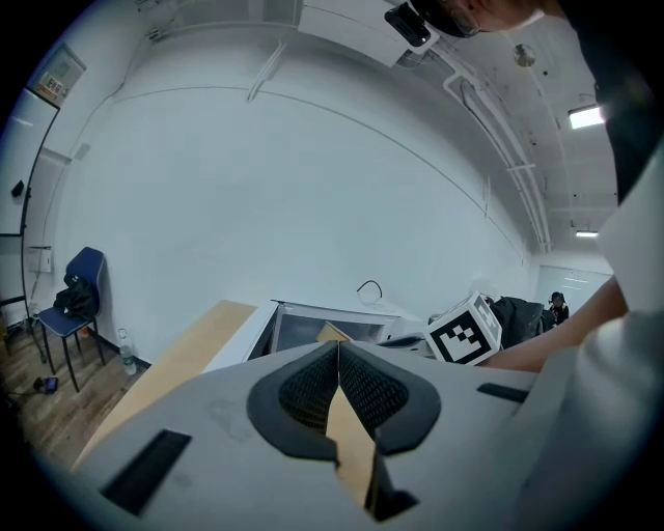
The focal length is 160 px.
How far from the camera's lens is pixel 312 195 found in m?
0.811

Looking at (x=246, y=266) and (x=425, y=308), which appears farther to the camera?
(x=425, y=308)

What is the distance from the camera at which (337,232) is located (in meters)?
0.876

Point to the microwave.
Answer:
[311, 323]

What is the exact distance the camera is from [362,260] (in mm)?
940

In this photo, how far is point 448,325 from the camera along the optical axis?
14.3cm

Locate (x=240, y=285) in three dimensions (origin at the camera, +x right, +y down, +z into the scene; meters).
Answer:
(-0.494, 0.109, 0.754)

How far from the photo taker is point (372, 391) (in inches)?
2.80

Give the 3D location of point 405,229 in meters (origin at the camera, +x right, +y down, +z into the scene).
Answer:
(0.493, -0.245, 1.012)

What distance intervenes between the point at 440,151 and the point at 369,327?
1596 mm

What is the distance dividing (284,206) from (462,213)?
1551mm

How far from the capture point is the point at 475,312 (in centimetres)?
12.7

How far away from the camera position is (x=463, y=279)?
51.38 inches

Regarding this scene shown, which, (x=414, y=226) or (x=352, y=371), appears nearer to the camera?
(x=352, y=371)

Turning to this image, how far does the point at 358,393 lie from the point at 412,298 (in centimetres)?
118.8

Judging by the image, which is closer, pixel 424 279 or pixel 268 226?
pixel 268 226

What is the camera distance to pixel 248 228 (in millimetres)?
735

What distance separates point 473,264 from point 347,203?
5.043 ft
